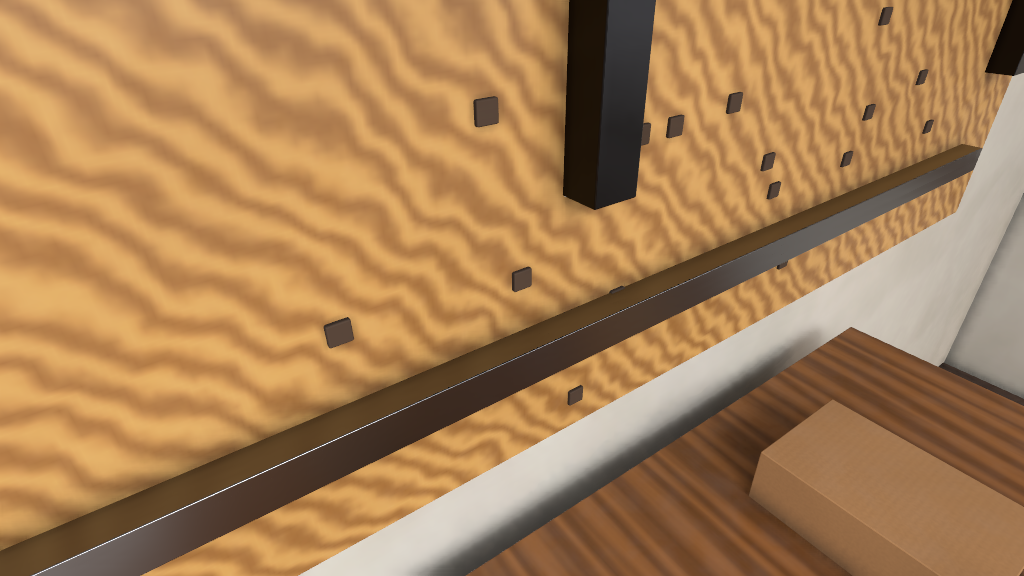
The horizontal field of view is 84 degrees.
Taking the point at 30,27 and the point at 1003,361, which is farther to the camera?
the point at 1003,361

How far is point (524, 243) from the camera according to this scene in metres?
0.61

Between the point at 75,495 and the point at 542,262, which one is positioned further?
the point at 542,262

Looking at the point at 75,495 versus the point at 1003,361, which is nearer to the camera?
the point at 75,495

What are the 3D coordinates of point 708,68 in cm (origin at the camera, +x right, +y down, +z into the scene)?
(22.8, -25.5, 66.1)

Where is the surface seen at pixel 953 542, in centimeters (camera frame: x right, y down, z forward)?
(56.3, 32.4, 72.7)

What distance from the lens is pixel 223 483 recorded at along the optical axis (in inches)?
18.67

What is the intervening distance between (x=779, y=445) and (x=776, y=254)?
0.29 meters

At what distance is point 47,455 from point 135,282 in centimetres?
14.7

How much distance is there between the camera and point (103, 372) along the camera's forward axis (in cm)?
41.5

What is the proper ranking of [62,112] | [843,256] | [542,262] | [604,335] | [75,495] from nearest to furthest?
[62,112] → [75,495] → [542,262] → [604,335] → [843,256]

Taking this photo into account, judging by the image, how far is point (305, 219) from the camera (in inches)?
17.96

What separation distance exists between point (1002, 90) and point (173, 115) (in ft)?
5.25

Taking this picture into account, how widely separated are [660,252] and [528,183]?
0.26 meters

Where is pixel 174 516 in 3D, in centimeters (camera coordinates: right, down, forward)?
(-26.8, 18.2, 45.3)

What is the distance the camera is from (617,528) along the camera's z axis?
86.5 cm

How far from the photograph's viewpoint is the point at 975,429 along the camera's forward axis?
1.03m

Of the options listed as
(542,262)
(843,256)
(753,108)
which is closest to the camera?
(542,262)

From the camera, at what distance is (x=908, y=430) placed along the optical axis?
1030mm

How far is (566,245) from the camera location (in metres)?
0.65

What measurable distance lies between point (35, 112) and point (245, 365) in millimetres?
228

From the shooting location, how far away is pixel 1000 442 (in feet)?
3.29

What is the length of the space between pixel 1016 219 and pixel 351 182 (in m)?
2.54
